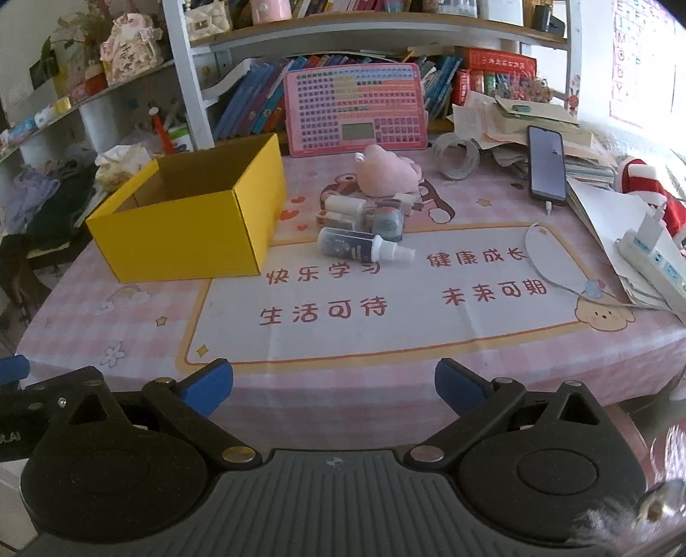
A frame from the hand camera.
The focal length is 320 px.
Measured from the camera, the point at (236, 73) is 613 millimetres away.
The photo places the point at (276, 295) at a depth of 363 millimetres.
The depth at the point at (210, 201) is 318 millimetres.
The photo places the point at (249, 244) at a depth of 359 millimetres.
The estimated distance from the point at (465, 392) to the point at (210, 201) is 307 millimetres.
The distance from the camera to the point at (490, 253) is 378 millimetres.
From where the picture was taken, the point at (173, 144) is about 733 millimetres away.
